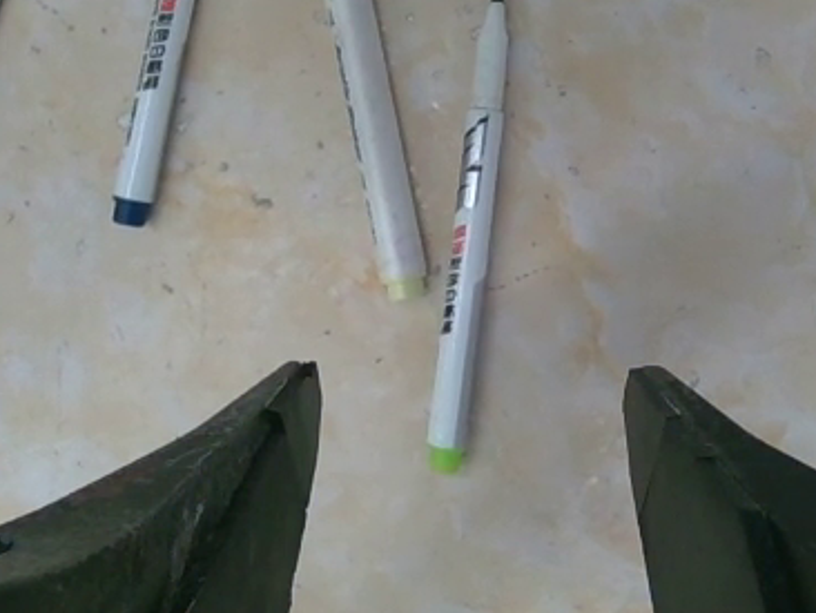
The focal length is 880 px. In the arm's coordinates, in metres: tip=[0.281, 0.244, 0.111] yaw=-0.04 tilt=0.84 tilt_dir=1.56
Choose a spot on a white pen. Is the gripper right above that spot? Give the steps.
White pen: pixel (464, 286)
Where the gripper would land: (493, 320)
Gap right in the picture ≈ -0.007 m
Gap up in the picture ≈ 0.010 m
Picture right, in the arm's axes = (cos(yaw), sin(yaw)) = (cos(-0.04), sin(-0.04)) = (0.999, -0.040)
Picture up, in the arm's axes = (-sin(yaw), cos(yaw)) = (0.040, 0.999)
Move = gap right · picture right + gap up · picture up = -0.007 · (0.999, -0.040) + 0.010 · (0.040, 0.999) = (-0.007, 0.010) m
Target = tip + move = (0.281, 0.244) + (-0.007, 0.010) = (0.274, 0.254) m
Length of the move = √((-0.007)² + 0.010²) = 0.012 m
Lined up (within 0.02 m)? 0.012 < 0.02, so yes
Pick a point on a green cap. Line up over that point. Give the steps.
Green cap: pixel (444, 462)
Where the gripper would land: (493, 320)
Gap right in the picture ≈ -0.012 m
Gap up in the picture ≈ -0.039 m
Picture right, in the arm's axes = (cos(yaw), sin(yaw)) = (cos(-0.04), sin(-0.04)) = (0.999, -0.040)
Picture up, in the arm's axes = (-sin(yaw), cos(yaw)) = (0.040, 0.999)
Move = gap right · picture right + gap up · picture up = -0.012 · (0.999, -0.040) + (-0.039) · (0.040, 0.999) = (-0.014, -0.038) m
Target = tip + move = (0.281, 0.244) + (-0.014, -0.038) = (0.267, 0.206) m
Length of the move = √((-0.014)² + (-0.038)²) = 0.040 m
Lined up already (within 0.02 m)? 0.040 ≥ 0.02, so no
